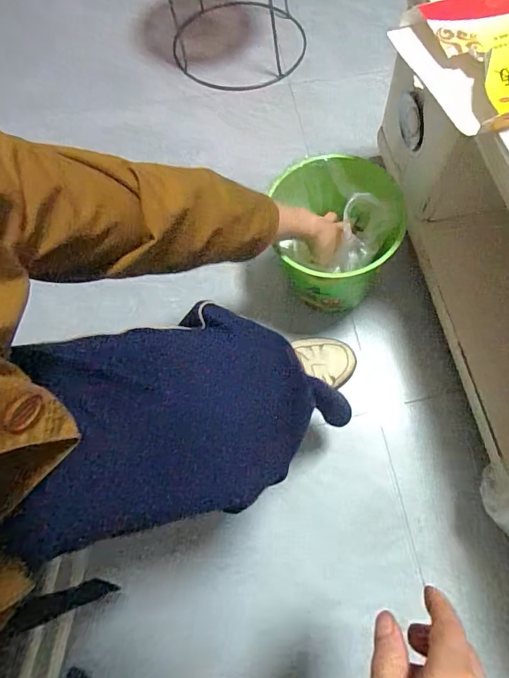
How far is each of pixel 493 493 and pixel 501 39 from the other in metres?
0.565

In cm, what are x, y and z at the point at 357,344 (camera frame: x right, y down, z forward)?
(19.7, -0.3, 77.8)

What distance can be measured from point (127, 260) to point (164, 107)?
33.75 inches

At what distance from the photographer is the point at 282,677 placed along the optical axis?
0.680 m

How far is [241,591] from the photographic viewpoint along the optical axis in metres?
0.723

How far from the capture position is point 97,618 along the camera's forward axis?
73.3 centimetres

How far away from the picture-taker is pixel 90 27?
3.510ft

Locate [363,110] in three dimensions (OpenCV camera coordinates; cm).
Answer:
(25.8, -54.9, 87.4)

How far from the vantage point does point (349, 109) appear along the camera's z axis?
885 millimetres

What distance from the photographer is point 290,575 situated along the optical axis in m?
0.712

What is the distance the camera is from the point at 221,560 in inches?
29.12

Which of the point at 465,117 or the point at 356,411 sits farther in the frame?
the point at 356,411

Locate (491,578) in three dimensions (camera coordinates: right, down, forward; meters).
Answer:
(0.341, 0.320, 0.637)

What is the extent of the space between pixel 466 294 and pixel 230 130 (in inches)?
26.63

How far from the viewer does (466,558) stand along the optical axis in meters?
0.658

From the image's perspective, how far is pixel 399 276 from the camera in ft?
2.523

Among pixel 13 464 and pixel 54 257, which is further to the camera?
pixel 54 257

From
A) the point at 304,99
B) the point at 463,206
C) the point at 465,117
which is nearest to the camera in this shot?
the point at 465,117

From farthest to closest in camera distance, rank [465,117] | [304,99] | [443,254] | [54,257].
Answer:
1. [304,99]
2. [443,254]
3. [465,117]
4. [54,257]

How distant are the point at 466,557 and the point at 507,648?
0.112m

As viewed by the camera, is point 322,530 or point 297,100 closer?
point 322,530

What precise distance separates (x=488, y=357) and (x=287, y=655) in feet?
1.623

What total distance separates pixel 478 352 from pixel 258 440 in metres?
0.495
